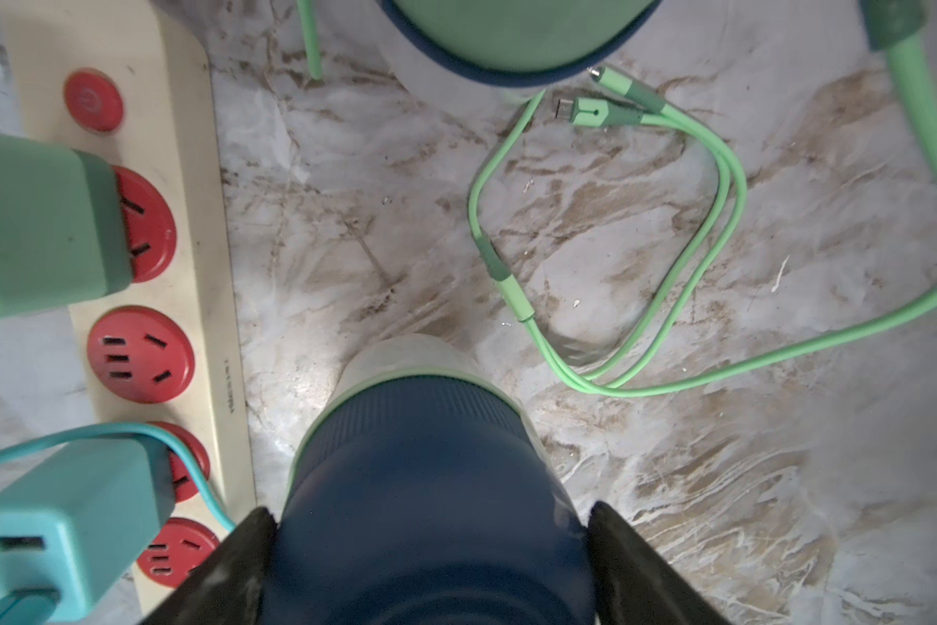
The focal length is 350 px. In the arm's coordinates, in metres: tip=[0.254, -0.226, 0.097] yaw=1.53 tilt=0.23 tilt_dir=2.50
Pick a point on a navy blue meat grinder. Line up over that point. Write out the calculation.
Navy blue meat grinder: pixel (425, 459)
Where the gripper would land: (409, 380)
Offset right in the picture: about -0.003 m
Offset up in the picture: about 0.027 m (measured parallel to the ground, though from here the point appears below the landing spot)
Picture right, in the arm's axes = (cos(yaw), sin(yaw)) = (cos(1.53), sin(1.53)) = (0.041, 0.999)
Picture up, in the arm's axes = (-sin(yaw), cos(yaw)) = (-0.999, 0.041)
Move = offset right * picture right + offset up * picture up = -0.003 * (0.041, 0.999) + 0.027 * (-0.999, 0.041) = (-0.027, -0.002) m
Target = tip + move = (0.254, -0.226) + (-0.027, -0.002) = (0.227, -0.228) m
Length of the move = sqrt((-0.027)^2 + (-0.002)^2) = 0.027 m
Lined up already (within 0.02 m)? 0.027 >= 0.02, so no
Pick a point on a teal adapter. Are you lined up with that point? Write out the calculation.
Teal adapter: pixel (68, 520)
Where the gripper would land: (409, 380)
Offset right in the picture: about -0.100 m
Offset up in the picture: about -0.001 m
Picture right, in the arm's axes = (cos(yaw), sin(yaw)) = (cos(1.53), sin(1.53)) = (0.041, 0.999)
Picture up, in the arm's axes = (-sin(yaw), cos(yaw)) = (-0.999, 0.041)
Move = offset right * picture right + offset up * picture up = -0.100 * (0.041, 0.999) + (-0.001) * (-0.999, 0.041) = (-0.003, -0.100) m
Target = tip + move = (0.254, -0.226) + (-0.003, -0.100) = (0.251, -0.326) m
Length of the move = sqrt((-0.003)^2 + (-0.100)^2) = 0.100 m
Lined up (within 0.02 m)? 0.100 >= 0.02, so no
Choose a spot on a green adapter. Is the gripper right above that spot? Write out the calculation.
Green adapter: pixel (18, 228)
Where the gripper would land: (409, 380)
Offset right in the picture: about -0.098 m
Offset up in the picture: about 0.073 m
Picture right, in the arm's axes = (cos(yaw), sin(yaw)) = (cos(1.53), sin(1.53)) = (0.041, 0.999)
Picture up, in the arm's axes = (-sin(yaw), cos(yaw)) = (-0.999, 0.041)
Move = offset right * picture right + offset up * picture up = -0.098 * (0.041, 0.999) + 0.073 * (-0.999, 0.041) = (-0.077, -0.095) m
Target = tip + move = (0.254, -0.226) + (-0.077, -0.095) = (0.177, -0.321) m
Length of the move = sqrt((-0.077)^2 + (-0.095)^2) = 0.122 m
Lined up (within 0.02 m)? 0.122 >= 0.02, so no
